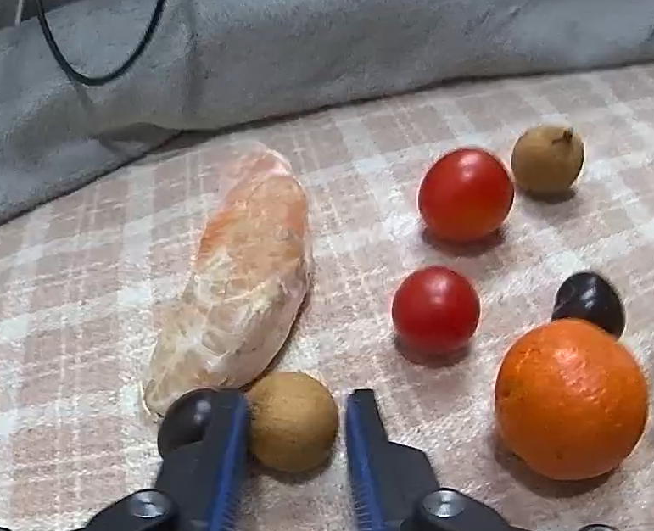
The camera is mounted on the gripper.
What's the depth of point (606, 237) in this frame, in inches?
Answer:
6.9 in
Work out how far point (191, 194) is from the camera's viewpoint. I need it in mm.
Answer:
204 mm
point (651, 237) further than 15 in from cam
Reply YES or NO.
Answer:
NO
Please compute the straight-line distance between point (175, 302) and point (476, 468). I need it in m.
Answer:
0.107 m
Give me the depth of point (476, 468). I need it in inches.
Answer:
4.9 in
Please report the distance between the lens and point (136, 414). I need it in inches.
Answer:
5.5 in
